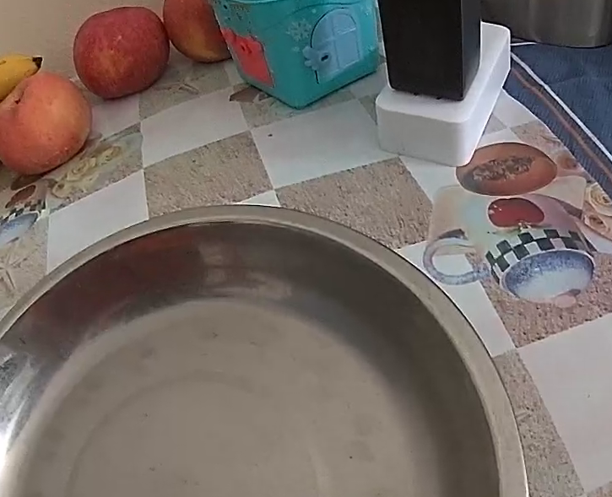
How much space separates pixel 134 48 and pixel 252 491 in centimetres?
31.5

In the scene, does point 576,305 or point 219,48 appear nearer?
point 576,305

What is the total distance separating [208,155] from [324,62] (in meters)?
0.086

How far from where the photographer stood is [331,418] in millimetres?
183

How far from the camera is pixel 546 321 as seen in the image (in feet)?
0.631

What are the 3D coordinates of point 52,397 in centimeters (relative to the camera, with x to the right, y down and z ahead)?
(-11.8, 6.3, 21.2)

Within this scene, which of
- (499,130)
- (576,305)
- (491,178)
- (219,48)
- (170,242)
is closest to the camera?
(576,305)

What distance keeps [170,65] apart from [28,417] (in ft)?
0.978

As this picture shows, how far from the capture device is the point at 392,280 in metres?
0.180

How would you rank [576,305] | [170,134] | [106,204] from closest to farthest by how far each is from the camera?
1. [576,305]
2. [106,204]
3. [170,134]

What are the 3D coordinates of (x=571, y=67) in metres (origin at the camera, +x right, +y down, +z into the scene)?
(0.172, -0.134, 0.305)

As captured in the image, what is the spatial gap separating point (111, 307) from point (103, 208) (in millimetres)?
88

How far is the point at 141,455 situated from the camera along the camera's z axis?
0.621 feet

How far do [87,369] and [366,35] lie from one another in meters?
0.242

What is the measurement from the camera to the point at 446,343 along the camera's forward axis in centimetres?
16.1

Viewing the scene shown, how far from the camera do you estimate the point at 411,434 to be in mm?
169

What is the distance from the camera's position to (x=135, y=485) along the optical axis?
7.15 inches

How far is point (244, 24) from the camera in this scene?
275 mm

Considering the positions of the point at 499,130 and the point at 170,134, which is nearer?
the point at 499,130

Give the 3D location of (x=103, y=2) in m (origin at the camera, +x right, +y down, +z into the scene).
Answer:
(-0.171, -0.230, 0.398)

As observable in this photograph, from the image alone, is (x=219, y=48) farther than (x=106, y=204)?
Yes

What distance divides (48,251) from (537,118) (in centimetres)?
28.9

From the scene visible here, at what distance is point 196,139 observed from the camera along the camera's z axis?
31.2cm
